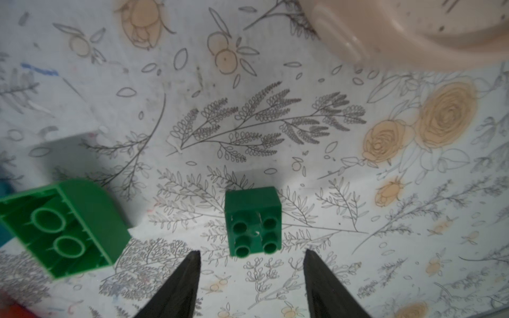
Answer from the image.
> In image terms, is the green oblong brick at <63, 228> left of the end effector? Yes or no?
Yes
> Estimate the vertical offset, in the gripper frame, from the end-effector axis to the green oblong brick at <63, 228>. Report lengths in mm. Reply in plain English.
Viewed through the wrist-mounted camera, the green oblong brick at <63, 228> is displaced vertically from the gripper's boresight by 22 mm up.
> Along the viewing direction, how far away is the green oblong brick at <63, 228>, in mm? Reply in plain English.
From where the picture was taken, the green oblong brick at <63, 228> is about 86 mm away.
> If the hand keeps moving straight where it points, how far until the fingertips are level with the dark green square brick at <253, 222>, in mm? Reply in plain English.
The fingertips would draw even with the dark green square brick at <253, 222> after a forward move of 10 mm.
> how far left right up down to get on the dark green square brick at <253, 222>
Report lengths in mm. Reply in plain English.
For the TCP to aim directly at the dark green square brick at <253, 222>, the required in-plane correction is 0 mm to the right and 16 mm up.
